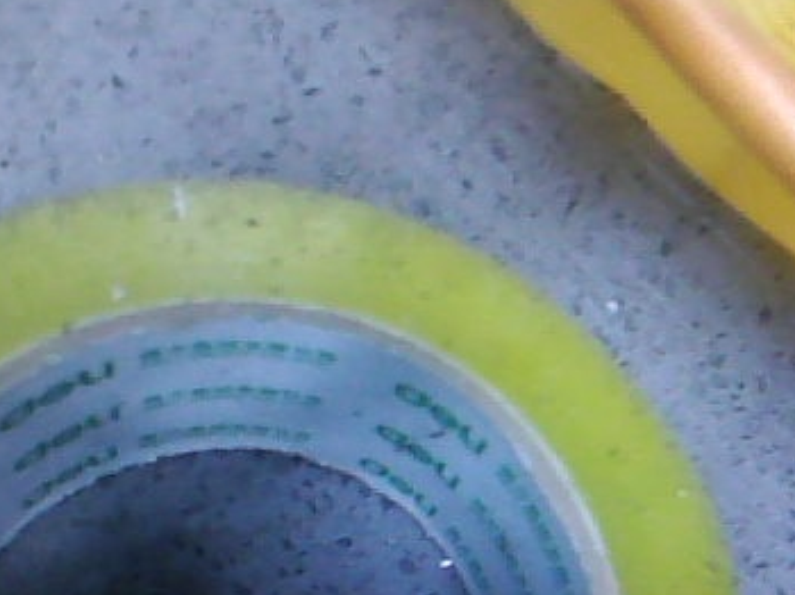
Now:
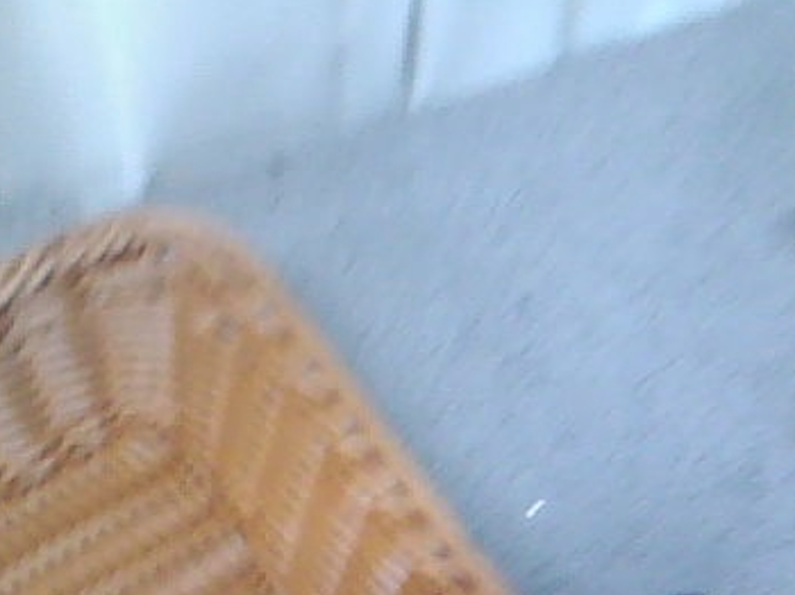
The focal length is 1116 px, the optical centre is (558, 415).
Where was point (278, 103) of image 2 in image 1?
out of view
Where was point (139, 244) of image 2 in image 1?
out of view
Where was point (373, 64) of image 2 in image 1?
out of view
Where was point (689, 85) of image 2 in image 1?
out of view
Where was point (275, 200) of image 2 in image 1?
out of view
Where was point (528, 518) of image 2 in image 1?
out of view
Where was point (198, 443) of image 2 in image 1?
out of view
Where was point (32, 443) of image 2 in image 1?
out of view
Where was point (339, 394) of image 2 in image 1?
out of view
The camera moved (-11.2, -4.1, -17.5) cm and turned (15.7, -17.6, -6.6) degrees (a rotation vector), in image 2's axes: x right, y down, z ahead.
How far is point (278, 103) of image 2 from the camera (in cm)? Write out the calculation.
Same point in image 1: out of view, so can't triangulate
Depth by eye ≈ 41.7 cm
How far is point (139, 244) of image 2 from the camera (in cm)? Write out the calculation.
Same point in image 1: out of view, so can't triangulate
Depth by eye ≈ 31.9 cm
